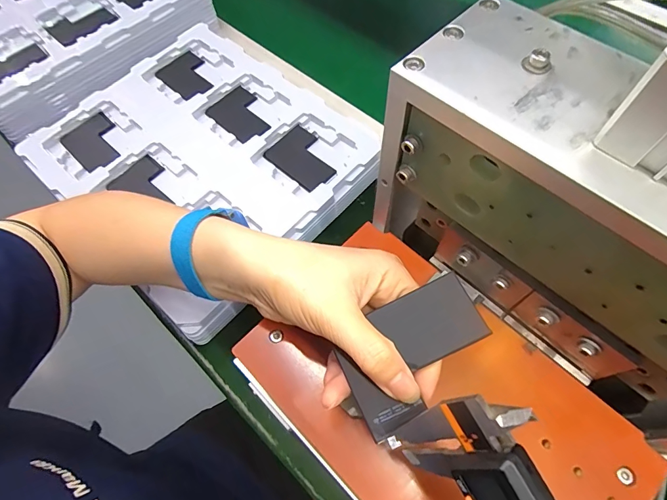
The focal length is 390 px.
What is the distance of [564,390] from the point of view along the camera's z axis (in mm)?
240

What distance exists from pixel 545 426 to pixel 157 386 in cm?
74.3

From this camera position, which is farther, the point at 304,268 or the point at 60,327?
the point at 60,327

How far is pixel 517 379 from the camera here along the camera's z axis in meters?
0.242

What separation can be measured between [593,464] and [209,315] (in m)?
0.292

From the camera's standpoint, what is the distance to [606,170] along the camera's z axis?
0.502ft

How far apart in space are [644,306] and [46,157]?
21.25 inches

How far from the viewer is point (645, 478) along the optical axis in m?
0.221

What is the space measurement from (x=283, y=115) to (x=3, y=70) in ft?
1.157

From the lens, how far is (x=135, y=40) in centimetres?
49.3

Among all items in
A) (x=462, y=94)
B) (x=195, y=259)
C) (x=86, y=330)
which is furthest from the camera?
(x=86, y=330)

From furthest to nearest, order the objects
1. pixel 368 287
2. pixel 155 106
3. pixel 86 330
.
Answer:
pixel 86 330 > pixel 155 106 > pixel 368 287

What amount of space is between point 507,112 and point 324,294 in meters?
0.118

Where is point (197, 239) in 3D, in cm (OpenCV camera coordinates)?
(-8.4, -0.7, 24.2)

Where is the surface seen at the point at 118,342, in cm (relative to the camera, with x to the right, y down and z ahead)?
(-40.7, 17.5, 74.1)

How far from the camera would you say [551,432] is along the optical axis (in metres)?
0.232

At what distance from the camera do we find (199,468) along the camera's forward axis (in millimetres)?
409

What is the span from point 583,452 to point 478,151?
0.186m

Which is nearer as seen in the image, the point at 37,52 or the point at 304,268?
the point at 304,268

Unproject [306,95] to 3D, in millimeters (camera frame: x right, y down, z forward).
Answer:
(-31, -179, 454)

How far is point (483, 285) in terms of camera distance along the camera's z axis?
0.877ft

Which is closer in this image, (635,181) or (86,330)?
(635,181)

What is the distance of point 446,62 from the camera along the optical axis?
7.07 inches
